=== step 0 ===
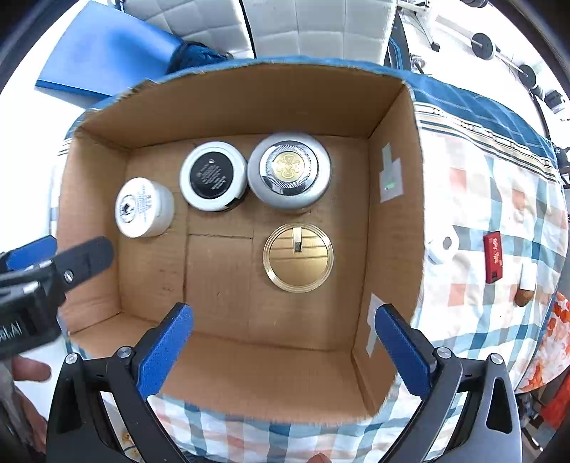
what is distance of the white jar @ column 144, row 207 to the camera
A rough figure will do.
0.20 metres.
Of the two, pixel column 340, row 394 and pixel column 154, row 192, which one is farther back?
Pixel column 154, row 192.
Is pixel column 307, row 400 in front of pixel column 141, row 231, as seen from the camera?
Yes.
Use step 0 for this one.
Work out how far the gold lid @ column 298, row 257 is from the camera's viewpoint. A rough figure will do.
0.19 metres.
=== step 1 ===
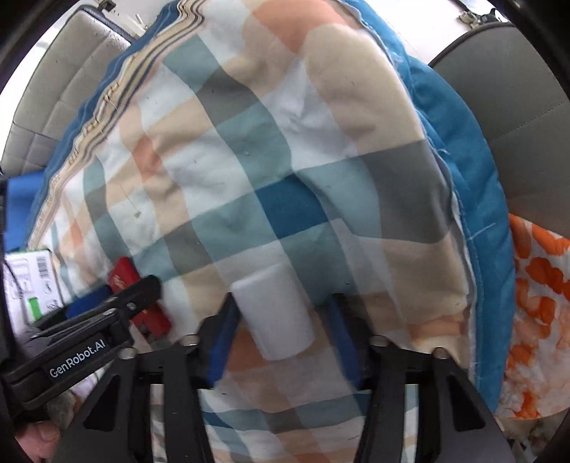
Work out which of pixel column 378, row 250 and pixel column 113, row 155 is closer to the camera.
Pixel column 378, row 250.
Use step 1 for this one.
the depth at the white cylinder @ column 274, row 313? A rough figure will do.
0.09 metres.
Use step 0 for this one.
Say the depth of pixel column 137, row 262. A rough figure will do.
0.24 metres.
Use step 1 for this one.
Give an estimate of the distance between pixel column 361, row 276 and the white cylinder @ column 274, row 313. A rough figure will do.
0.04 metres.
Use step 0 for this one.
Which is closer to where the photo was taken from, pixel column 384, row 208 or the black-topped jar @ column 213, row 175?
Pixel column 384, row 208.
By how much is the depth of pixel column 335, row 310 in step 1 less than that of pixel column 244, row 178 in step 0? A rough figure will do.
0.11 metres.
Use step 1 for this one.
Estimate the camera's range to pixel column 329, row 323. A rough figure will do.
0.11 metres.
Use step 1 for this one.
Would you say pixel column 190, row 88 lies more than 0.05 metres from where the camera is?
Yes.
